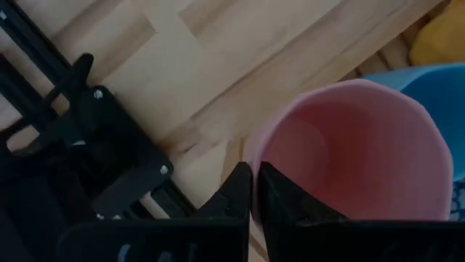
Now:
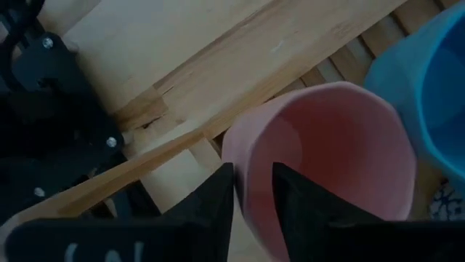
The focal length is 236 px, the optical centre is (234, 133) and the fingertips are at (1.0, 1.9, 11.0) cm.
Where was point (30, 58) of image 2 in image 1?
[82, 107]
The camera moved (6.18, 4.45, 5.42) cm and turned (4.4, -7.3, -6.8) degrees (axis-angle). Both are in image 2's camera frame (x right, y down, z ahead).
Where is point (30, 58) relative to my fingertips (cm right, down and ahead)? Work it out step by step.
Match in image 1: (82, 107)
Lens distortion: small
Without the rotation = (82, 107) rotated by (-4.4, 7.3, 6.8) degrees = (125, 112)
Parallax in x = 125 - 30 = 95 px
Pixels from centre = 125 - 234 = -109 px
Depth = (focal length · move right - pixels from centre · move ahead) / parallax = (236 · 6.18 - (-109) · 5.42) / 95 = (1458.48 - (-590.78)) / 95 = 2049.26 / 95 = 21.6 cm
Right of the camera ≈ -18.9 cm
Down from the camera ≈ -6.9 cm
From the fingertips = (right, down, depth) - fingertips = (-18.9, -6.9, 21.6) - (1.0, 1.9, 11.0) = (-19.9, -8.8, 10.6) cm
Is that point where the fingertips would close? no
